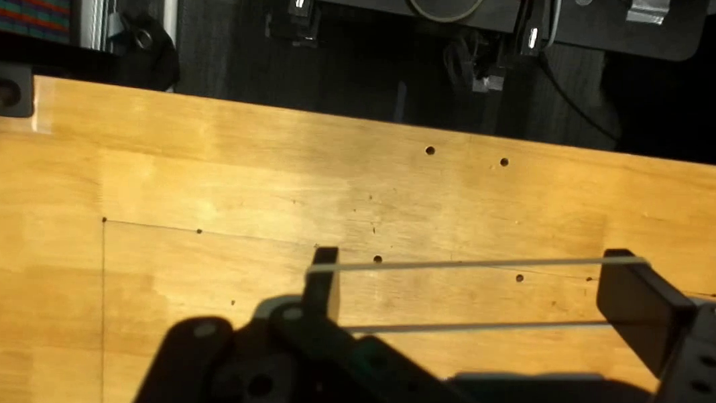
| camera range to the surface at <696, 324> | 11 centimeters |
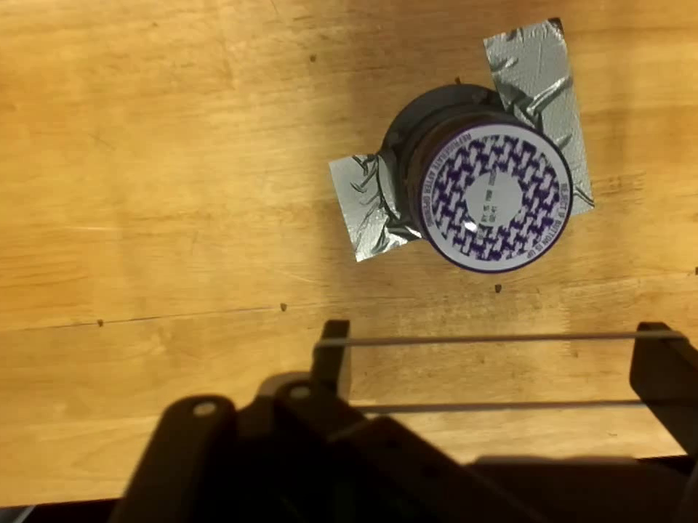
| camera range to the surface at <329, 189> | 36 centimeters |
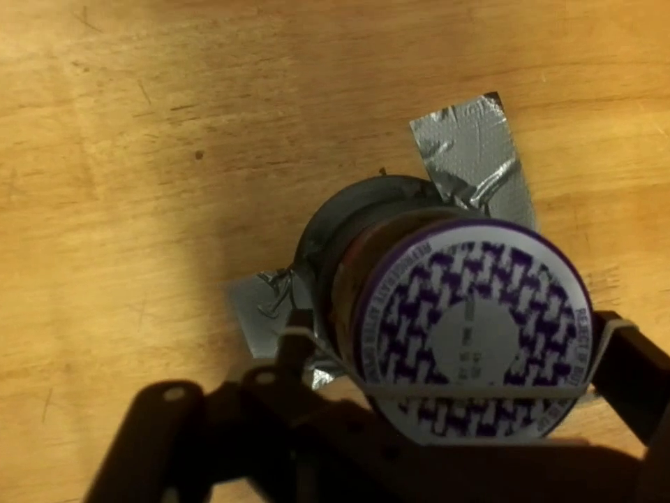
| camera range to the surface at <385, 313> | 14 centimeters |
